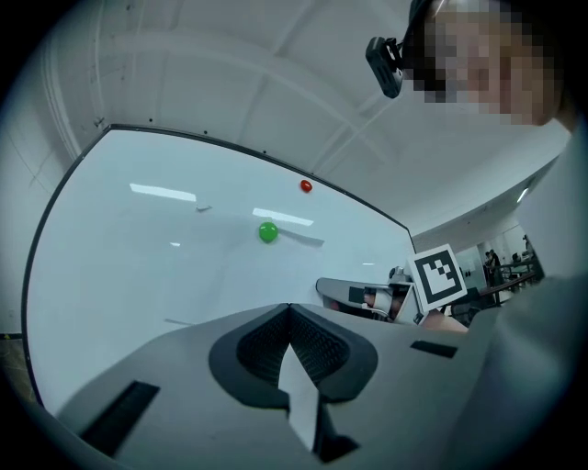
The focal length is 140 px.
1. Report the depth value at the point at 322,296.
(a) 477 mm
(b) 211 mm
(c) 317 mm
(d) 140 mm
(b)
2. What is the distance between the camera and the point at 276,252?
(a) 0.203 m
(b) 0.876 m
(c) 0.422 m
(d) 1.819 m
(a)
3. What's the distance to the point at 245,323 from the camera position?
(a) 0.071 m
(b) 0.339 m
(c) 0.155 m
(a)
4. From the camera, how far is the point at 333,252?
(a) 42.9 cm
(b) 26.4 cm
(b)
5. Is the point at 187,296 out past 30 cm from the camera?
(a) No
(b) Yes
(a)
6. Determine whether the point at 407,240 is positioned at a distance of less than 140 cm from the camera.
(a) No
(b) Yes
(b)
